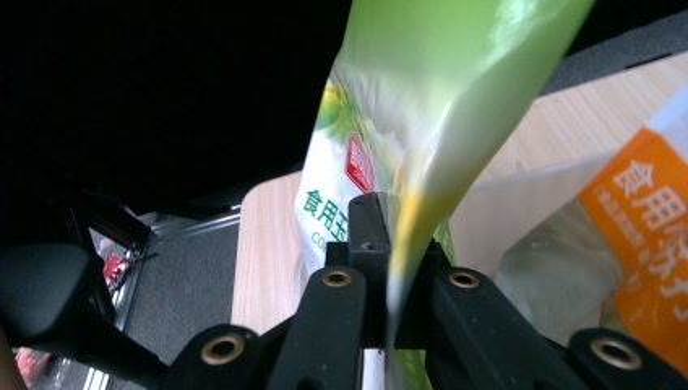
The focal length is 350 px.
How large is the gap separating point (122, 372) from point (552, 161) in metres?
0.519

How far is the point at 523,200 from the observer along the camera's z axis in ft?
0.600

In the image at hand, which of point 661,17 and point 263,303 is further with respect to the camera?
point 661,17

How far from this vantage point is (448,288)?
0.068 metres

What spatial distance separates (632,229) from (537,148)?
0.556 ft

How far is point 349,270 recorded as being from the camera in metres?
0.073

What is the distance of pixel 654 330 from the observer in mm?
108

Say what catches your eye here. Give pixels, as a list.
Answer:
- pouch (406, 163)

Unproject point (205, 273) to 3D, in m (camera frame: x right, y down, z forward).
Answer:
(-0.445, 0.253, 1.131)

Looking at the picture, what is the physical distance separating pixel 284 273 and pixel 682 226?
0.811ft

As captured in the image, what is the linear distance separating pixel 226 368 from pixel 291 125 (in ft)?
2.948

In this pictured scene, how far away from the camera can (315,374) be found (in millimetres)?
48

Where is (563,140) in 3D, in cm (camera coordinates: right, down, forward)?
(17.8, -4.4, 28.4)

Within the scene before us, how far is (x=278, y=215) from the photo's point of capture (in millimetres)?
334

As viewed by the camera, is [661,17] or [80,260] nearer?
[80,260]

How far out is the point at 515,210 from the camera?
0.188 metres

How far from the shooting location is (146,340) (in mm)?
1055
